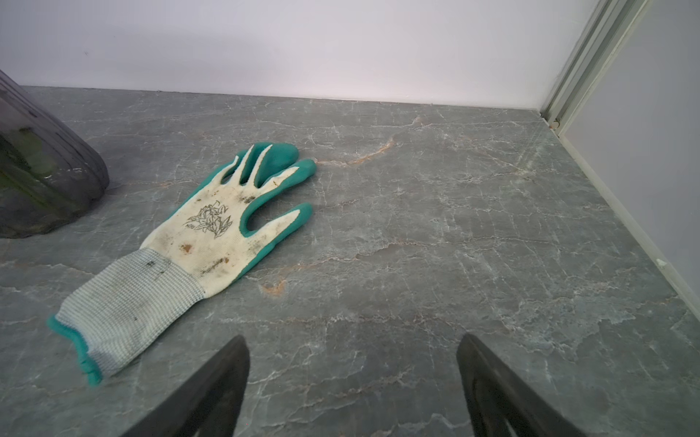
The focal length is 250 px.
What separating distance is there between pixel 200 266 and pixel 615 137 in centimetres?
45.7

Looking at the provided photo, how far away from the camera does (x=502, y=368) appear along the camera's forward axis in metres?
0.089

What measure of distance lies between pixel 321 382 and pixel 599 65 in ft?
1.550

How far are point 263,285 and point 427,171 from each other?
20.2 cm

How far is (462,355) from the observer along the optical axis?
3.65 inches

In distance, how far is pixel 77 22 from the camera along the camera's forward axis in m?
0.370

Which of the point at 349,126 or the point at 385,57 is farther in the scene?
the point at 385,57

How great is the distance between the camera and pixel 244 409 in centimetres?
14.2

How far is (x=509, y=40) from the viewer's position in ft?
1.087

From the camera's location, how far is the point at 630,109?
282 mm

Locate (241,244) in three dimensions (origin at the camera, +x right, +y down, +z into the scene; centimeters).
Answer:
(-8.8, 2.4, 19.6)

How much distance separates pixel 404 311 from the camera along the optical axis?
0.178 meters

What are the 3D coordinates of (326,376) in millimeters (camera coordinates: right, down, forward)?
(-16, 95, 152)

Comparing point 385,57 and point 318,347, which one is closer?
point 318,347

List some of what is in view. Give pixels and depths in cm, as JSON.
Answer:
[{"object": "green-and-white glove", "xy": [196, 242], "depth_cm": 19.6}]

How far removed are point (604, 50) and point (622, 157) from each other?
141mm

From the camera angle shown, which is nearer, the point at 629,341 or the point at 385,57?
the point at 629,341

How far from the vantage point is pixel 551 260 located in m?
0.204
